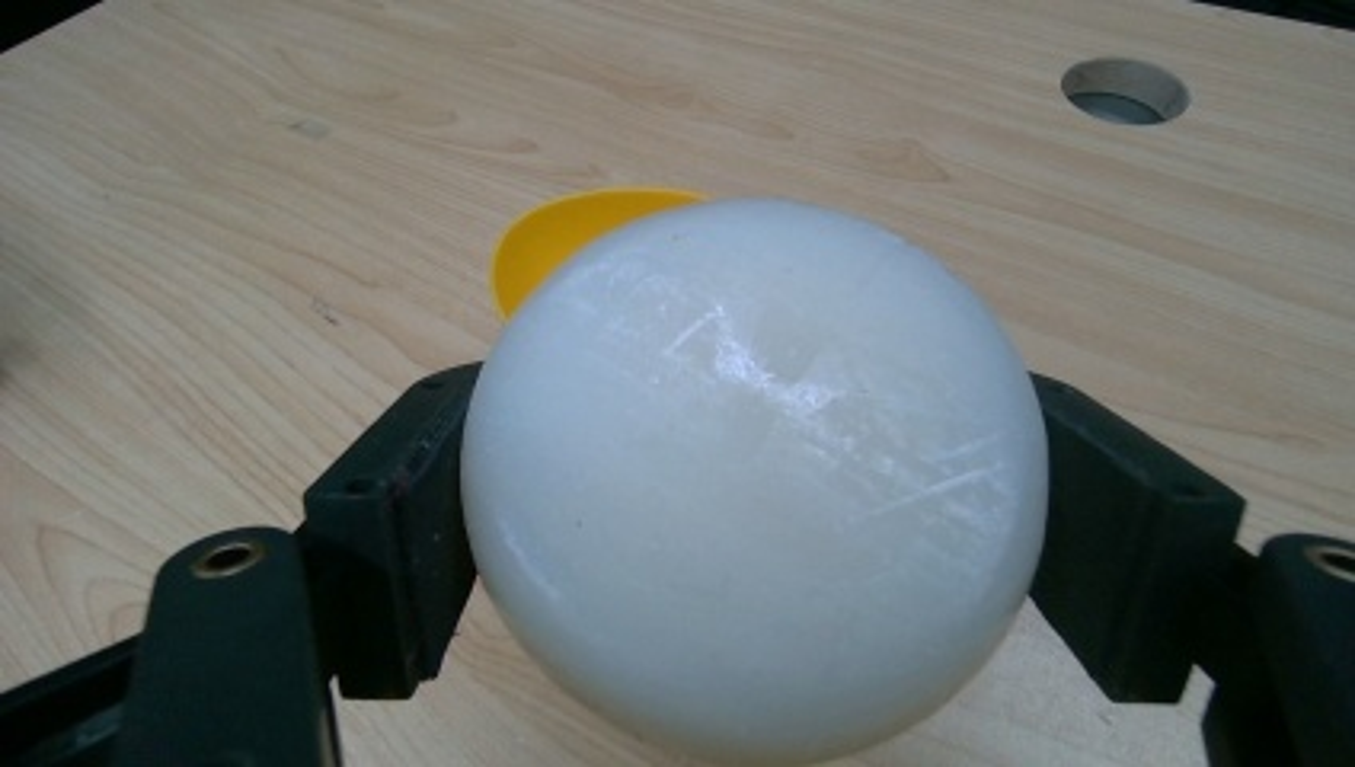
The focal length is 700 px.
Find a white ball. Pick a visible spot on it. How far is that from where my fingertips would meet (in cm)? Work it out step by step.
Where the fingertips would meet: pixel (731, 423), depth: about 11.2 cm
White ball: pixel (755, 471), depth: about 6.8 cm
Forward = object depth - fingertip depth = 6.8 - 11.2 = -4.4 cm
Right of the fingertips: about -0.1 cm
Down from the fingertips: about 0.2 cm
Distance = sqrt(forward^2 + right^2 + down^2) = sqrt((-4.4)^2 + (-0.1)^2 + 0.2^2) = 4.4 cm
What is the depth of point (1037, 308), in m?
0.235
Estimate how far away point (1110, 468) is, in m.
0.074
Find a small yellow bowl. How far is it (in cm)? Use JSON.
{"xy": [557, 228], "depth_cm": 20.1}
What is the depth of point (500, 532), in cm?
7.2
